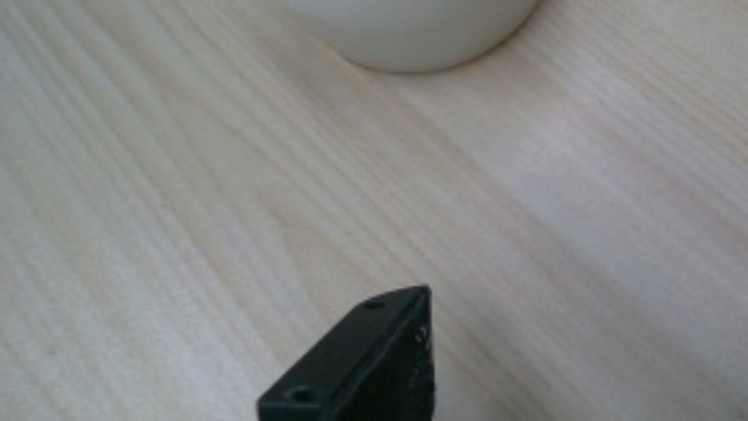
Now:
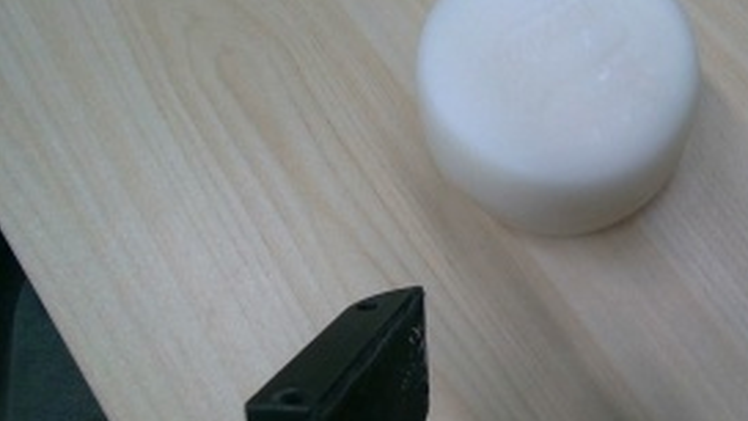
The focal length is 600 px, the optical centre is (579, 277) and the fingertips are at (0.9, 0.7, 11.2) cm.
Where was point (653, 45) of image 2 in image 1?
out of view
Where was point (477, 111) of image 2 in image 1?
out of view
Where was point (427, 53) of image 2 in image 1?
out of view
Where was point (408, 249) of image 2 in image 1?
[270, 112]
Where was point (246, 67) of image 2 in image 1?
out of view
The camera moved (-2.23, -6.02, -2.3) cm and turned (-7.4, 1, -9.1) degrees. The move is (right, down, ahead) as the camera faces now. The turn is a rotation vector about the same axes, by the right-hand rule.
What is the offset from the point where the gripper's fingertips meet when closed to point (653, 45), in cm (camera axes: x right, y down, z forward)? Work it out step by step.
Same point in image 1: out of view, so can't triangulate
Estimated depth ≈ 13.0 cm
Right of the camera = (x - centre x) × depth / focal length = (653 - 579) × 13.0 / 600 = 1.6 cm
Down from the camera = (y - centre y) × depth / focal length = (45 - 277) × 13.0 / 600 = -5.0 cm
Offset = (right, down, depth) - fingertips = (1.6, -5.0, 13.0) - (0.9, 0.7, 11.2) = (0.7, -5.7, 1.8) cm
Between the fingers? no
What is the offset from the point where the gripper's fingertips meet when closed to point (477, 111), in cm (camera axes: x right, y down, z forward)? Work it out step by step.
Same point in image 1: out of view, so can't triangulate
Estimated depth ≈ 12.6 cm
Right of the camera = (x - centre x) × depth / focal length = (477 - 579) × 12.6 / 600 = -2.1 cm
Down from the camera = (y - centre y) × depth / focal length = (111 - 277) × 12.6 / 600 = -3.5 cm
Offset = (right, down, depth) - fingertips = (-2.1, -3.5, 12.6) - (0.9, 0.7, 11.2) = (-3.0, -4.2, 1.4) cm
Between the fingers? no
